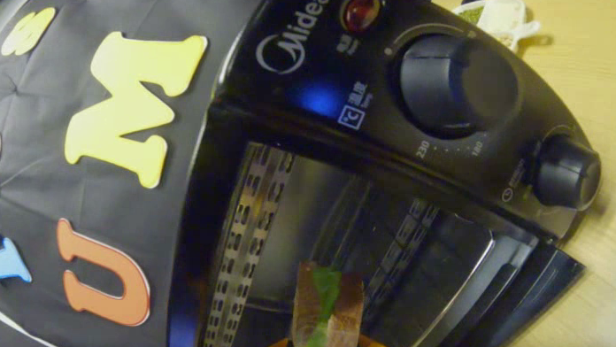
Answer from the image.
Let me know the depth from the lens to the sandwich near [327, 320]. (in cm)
About 10.8 centimetres.
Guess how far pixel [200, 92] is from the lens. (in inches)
About 19.0 inches.
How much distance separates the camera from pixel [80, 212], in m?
About 0.483 metres.
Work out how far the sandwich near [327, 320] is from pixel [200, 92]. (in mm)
About 495 millimetres.
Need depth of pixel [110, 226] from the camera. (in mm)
About 494 millimetres.
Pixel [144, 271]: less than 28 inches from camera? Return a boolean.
True
